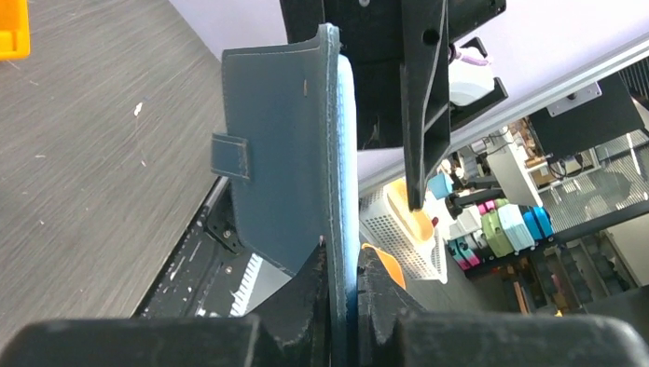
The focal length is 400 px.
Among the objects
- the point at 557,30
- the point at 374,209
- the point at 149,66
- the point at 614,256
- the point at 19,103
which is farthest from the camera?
the point at 614,256

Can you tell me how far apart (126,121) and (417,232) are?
30.66 inches

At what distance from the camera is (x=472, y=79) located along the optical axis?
462mm

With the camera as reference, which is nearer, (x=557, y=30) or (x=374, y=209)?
(x=557, y=30)

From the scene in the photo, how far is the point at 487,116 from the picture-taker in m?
0.848

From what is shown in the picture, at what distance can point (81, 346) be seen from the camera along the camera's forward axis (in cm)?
3.3

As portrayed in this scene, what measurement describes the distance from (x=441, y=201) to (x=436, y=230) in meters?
0.308

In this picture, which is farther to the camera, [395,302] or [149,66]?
[149,66]

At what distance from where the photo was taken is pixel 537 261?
16.992 ft

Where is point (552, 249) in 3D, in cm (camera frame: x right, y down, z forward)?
(303.8, 87.4, 512.5)

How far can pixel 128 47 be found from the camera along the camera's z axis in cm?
63.0

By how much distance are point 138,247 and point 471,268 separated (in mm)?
5514

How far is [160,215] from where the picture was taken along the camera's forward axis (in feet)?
1.766

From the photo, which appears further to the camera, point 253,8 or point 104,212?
point 253,8

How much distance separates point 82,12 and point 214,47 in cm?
27.2

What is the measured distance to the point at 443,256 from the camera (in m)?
1.214

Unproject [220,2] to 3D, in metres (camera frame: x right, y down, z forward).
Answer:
(-0.194, -0.341, 0.784)

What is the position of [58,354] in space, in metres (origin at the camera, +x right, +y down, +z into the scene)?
(-0.022, 0.014, 0.033)

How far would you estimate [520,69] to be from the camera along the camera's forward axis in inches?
30.97

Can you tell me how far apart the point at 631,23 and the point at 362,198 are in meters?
0.675

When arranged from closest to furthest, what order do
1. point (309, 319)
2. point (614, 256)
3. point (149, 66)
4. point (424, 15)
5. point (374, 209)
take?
point (309, 319), point (424, 15), point (149, 66), point (374, 209), point (614, 256)

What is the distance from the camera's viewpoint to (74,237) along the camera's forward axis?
43.3 cm

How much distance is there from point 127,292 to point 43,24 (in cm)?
34.9
